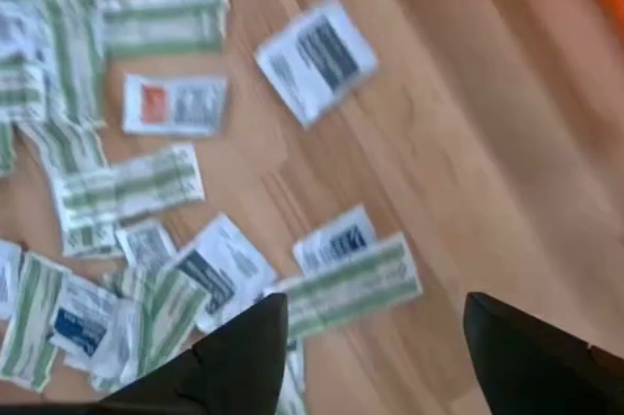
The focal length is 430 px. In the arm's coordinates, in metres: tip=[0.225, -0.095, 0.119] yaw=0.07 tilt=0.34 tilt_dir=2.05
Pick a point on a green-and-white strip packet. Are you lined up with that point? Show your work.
Green-and-white strip packet: at (370, 282)
Going straight down, the gripper lands at: (395, 255)
Offset right in the picture ≈ -0.014 m
Offset up in the picture ≈ -0.016 m
Picture right, in the arm's axes = (cos(yaw), sin(yaw)) = (cos(0.07), sin(0.07)) = (0.998, 0.070)
Picture up, in the arm's axes = (-sin(yaw), cos(yaw)) = (-0.070, 0.998)
Move = offset right · picture right + offset up · picture up = -0.014 · (0.998, 0.070) + (-0.016) · (-0.070, 0.998) = (-0.013, -0.017) m
Target = tip + move = (0.225, -0.095) + (-0.013, -0.017) = (0.212, -0.112) m
Distance to move = √((-0.013)² + (-0.017)²) = 0.021 m
Lined up (within 0.02 m)? 0.021 ≥ 0.02, so no
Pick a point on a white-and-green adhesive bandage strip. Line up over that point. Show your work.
White-and-green adhesive bandage strip: at (152, 28)
Going straight down, the gripper lands at: (395, 255)
Offset right in the picture ≈ -0.142 m
Offset up in the picture ≈ 0.133 m
Picture right, in the arm's axes = (cos(yaw), sin(yaw)) = (cos(0.07), sin(0.07)) = (0.998, 0.070)
Picture up, in the arm's axes = (-sin(yaw), cos(yaw)) = (-0.070, 0.998)
Move = offset right · picture right + offset up · picture up = -0.142 · (0.998, 0.070) + 0.133 · (-0.070, 0.998) = (-0.151, 0.123) m
Target = tip + move = (0.225, -0.095) + (-0.151, 0.123) = (0.074, 0.028) m
Distance to move = √((-0.151)² + 0.123²) = 0.195 m
Lined up before moving (within 0.02 m)? 0.195 ≥ 0.02, so no
